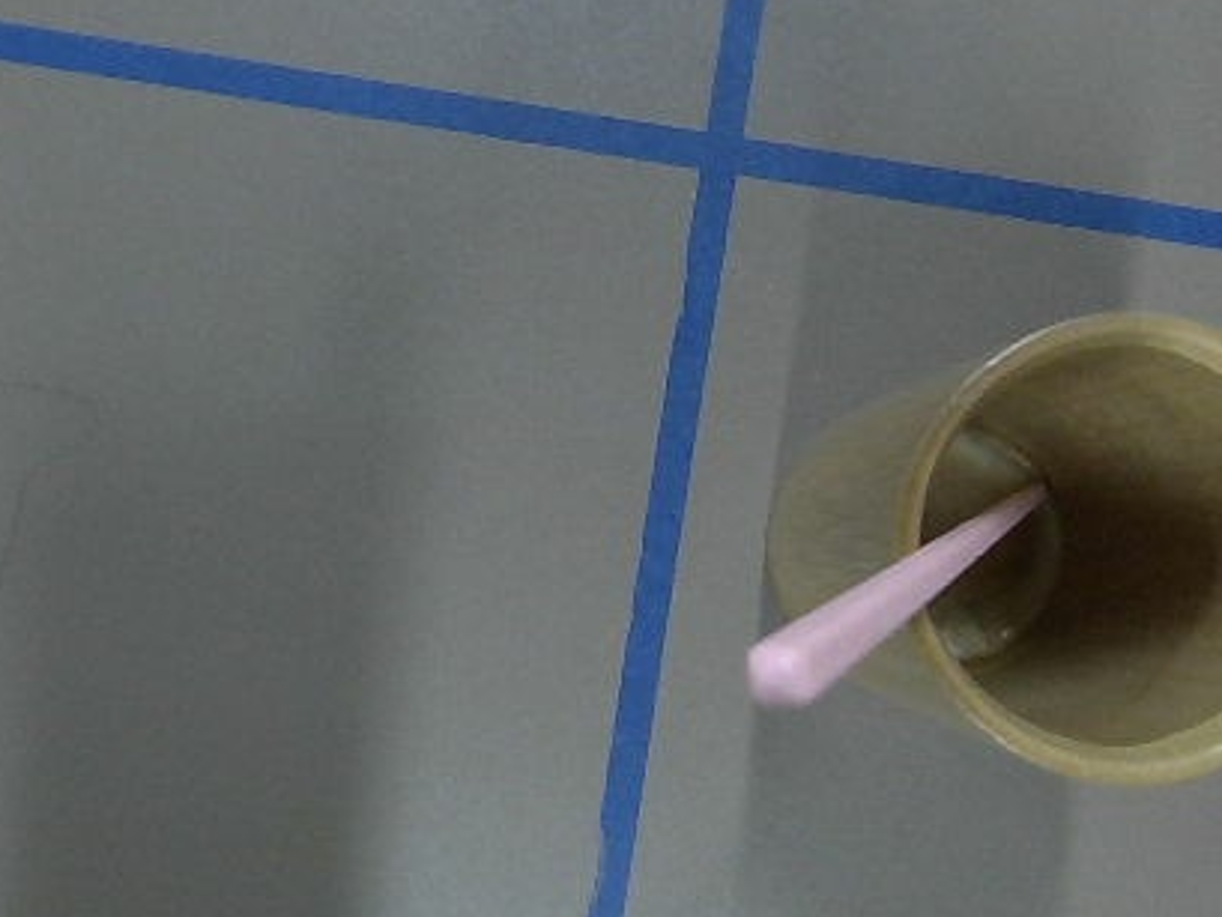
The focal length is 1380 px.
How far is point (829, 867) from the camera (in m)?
0.364
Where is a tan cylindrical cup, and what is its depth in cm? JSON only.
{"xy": [1154, 625], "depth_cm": 29.3}
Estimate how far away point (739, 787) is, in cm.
36.4
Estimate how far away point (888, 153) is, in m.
0.369
